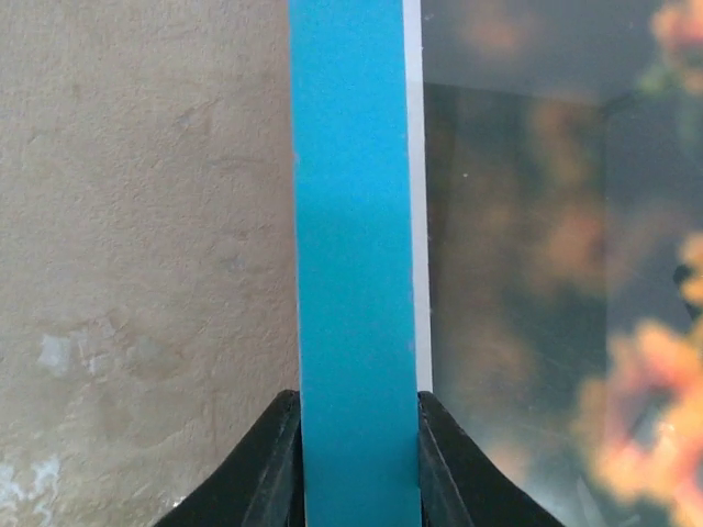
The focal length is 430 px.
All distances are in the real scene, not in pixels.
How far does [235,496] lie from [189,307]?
0.178 ft

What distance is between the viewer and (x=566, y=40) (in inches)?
4.08

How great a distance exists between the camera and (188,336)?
0.328 ft

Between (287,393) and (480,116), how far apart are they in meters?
0.077

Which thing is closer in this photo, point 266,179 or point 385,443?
point 385,443

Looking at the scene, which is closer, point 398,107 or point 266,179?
point 398,107

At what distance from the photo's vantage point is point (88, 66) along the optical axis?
99mm

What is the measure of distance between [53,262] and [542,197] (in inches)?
4.55

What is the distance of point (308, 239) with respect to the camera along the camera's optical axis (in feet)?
0.254

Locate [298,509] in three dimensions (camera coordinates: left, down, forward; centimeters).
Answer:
(1.1, 4.7, 8.2)

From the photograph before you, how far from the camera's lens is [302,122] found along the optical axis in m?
0.077

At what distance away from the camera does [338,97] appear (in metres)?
0.078

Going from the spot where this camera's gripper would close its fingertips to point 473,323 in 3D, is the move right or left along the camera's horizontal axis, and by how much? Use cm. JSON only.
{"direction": "right", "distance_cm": 2.7}

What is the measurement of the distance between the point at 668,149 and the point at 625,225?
0.022 metres

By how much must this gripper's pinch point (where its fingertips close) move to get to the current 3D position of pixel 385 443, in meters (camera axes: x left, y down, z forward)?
(-0.005, -0.001, -0.017)

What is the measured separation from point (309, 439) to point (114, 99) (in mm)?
88

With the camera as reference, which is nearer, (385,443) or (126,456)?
(385,443)

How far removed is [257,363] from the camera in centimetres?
10.1

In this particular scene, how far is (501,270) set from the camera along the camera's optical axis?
0.102 m

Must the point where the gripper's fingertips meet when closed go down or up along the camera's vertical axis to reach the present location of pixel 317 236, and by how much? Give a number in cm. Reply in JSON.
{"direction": "up", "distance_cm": 3.9}

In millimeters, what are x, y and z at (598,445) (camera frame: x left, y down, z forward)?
(-60, 44, 104)

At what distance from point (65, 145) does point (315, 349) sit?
0.251ft

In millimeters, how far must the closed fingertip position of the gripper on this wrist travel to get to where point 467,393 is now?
27

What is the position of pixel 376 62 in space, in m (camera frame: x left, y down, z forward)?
(-0.004, -0.037, 0.078)

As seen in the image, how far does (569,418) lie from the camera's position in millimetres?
103
